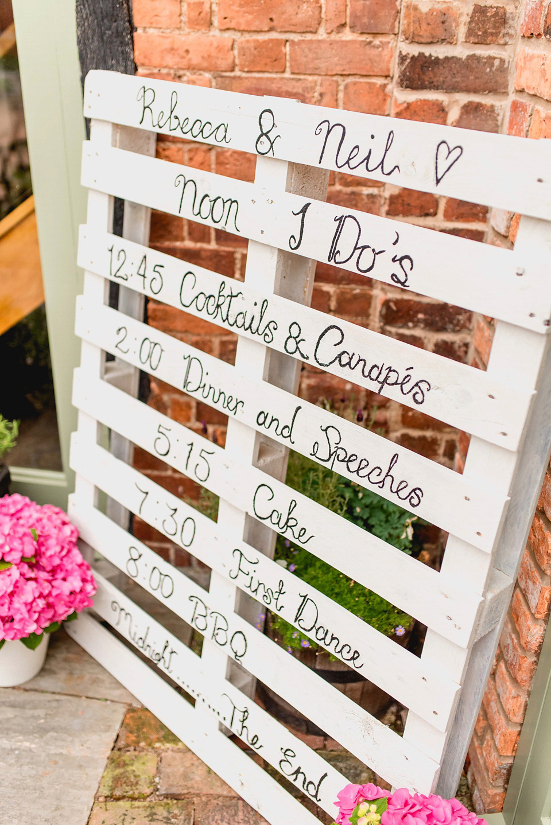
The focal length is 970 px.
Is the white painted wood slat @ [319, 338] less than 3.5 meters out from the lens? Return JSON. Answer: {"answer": true}
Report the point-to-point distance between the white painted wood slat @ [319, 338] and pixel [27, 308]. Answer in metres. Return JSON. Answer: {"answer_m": 1.10}
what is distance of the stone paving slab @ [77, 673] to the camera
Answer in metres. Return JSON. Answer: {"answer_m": 2.30}
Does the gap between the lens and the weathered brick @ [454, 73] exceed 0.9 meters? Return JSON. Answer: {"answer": true}
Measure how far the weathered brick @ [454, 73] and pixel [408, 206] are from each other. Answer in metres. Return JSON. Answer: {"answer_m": 0.29}
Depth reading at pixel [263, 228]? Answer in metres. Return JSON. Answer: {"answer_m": 1.75}
